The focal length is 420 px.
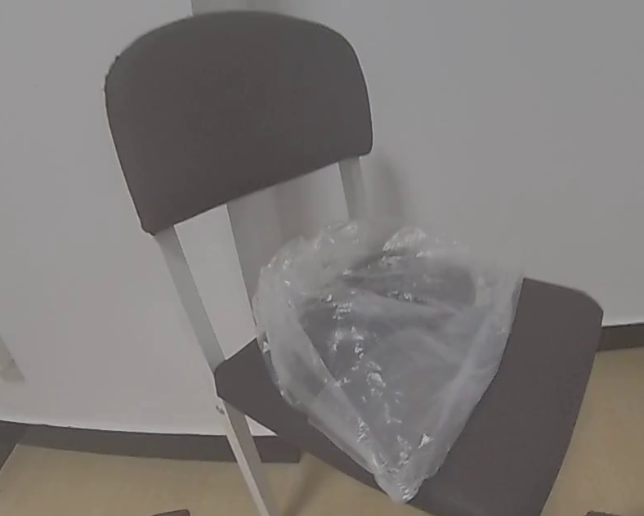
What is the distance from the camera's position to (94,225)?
2.117ft

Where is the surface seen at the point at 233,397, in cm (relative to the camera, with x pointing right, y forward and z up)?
(-10.0, 44.8, -15.0)

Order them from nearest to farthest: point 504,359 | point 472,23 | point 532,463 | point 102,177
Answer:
point 532,463
point 504,359
point 102,177
point 472,23

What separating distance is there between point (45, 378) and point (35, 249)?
1.067 ft

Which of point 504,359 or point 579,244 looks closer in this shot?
point 504,359

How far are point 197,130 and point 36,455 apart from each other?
1013mm

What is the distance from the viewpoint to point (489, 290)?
0.464m

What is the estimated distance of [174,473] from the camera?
0.847 m

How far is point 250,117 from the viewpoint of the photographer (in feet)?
1.524

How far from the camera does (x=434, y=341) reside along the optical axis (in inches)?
15.33

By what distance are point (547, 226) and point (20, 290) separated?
3.549ft

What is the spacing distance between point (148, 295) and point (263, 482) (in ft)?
1.166

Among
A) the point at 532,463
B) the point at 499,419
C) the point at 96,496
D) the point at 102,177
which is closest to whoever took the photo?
the point at 532,463

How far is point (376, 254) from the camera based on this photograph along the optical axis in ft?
1.700

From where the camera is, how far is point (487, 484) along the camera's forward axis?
0.284 metres

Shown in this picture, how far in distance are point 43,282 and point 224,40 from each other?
1.820 feet

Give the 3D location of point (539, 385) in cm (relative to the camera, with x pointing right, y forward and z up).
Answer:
(21.4, 37.0, -12.4)

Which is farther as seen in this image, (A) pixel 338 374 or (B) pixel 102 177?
(B) pixel 102 177

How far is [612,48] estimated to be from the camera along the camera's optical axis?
0.673 metres

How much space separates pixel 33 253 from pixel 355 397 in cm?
65.6

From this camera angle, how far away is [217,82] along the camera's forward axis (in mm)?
431

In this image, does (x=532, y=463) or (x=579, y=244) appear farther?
(x=579, y=244)

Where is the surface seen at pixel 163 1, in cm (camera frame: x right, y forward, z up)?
(-20.5, 48.9, 32.4)
